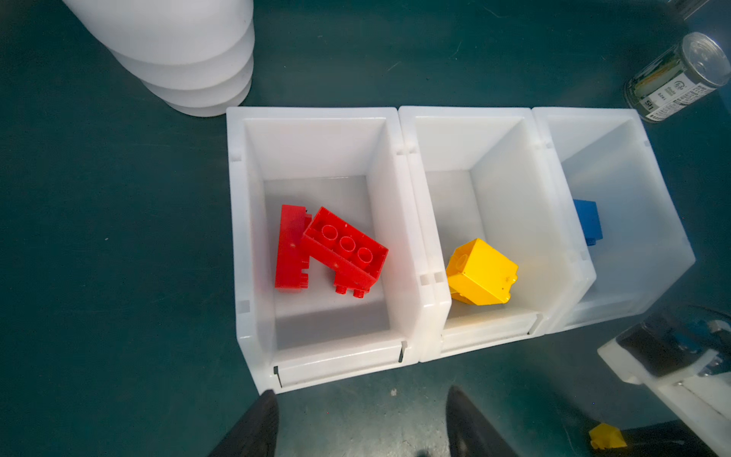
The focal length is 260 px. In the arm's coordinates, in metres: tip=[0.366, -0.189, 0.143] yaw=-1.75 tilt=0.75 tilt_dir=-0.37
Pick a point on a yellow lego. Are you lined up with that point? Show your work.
Yellow lego: at (481, 272)
Where the gripper would land, going straight down: (336, 363)
Gap right in the image ≈ 0.103 m
Gap up in the image ≈ 0.058 m
Image right, in the arm's axes = (cos(yaw), sin(yaw)) = (cos(-1.75), sin(-1.75)) = (-0.178, -0.984)
Image up, in the arm's axes = (-sin(yaw), cos(yaw)) = (0.984, -0.178)
Move = gap right × image right + gap up × image up = 0.103 × (-0.178, -0.984) + 0.058 × (0.984, -0.178) = (0.039, -0.112) m
Target = tip + move = (0.366, -0.189) + (0.039, -0.112) = (0.405, -0.301) m
Distance to move = √(0.039² + (-0.112)²) = 0.119 m
Lined up (within 0.02 m)? 0.119 ≥ 0.02, so no
